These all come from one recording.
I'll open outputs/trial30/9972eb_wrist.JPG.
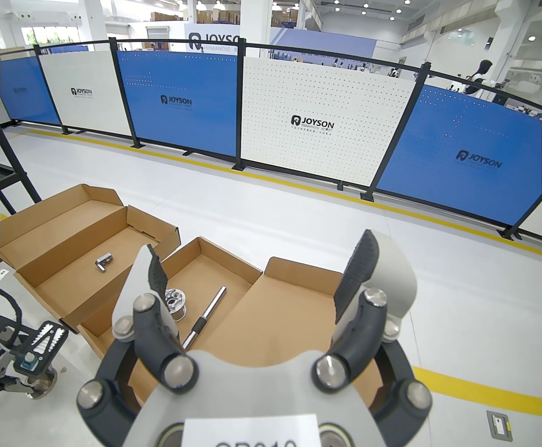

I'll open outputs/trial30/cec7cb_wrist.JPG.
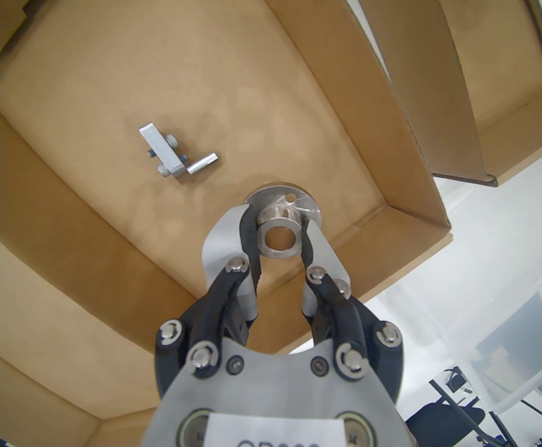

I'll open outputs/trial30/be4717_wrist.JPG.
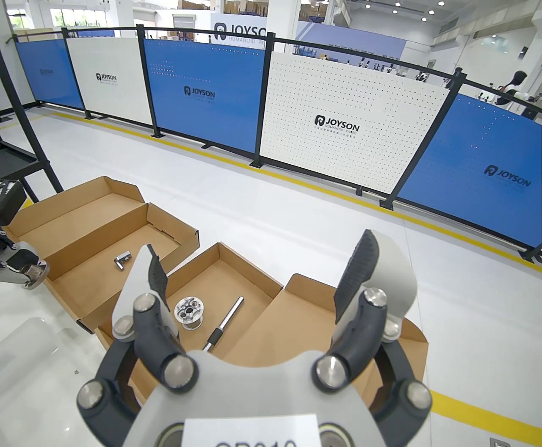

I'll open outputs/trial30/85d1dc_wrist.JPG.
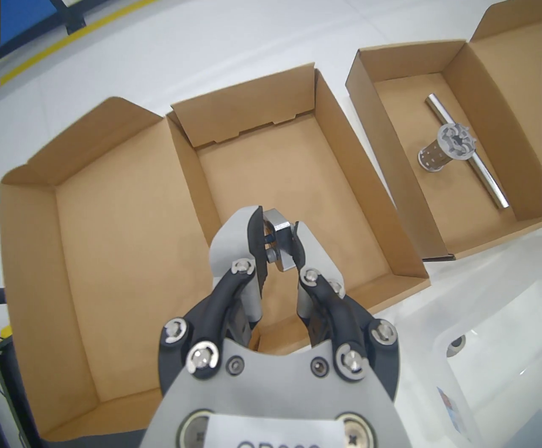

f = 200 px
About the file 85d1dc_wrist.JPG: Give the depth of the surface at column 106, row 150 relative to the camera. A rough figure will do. around 0.3 m
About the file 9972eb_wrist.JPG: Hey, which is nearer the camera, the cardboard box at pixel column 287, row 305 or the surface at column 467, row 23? the cardboard box at pixel column 287, row 305
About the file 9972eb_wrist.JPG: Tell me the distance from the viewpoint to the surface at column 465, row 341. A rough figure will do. around 0.9 m
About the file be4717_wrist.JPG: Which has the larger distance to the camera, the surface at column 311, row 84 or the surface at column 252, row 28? the surface at column 252, row 28
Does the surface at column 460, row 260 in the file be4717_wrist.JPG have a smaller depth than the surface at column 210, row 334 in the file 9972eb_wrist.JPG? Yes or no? no
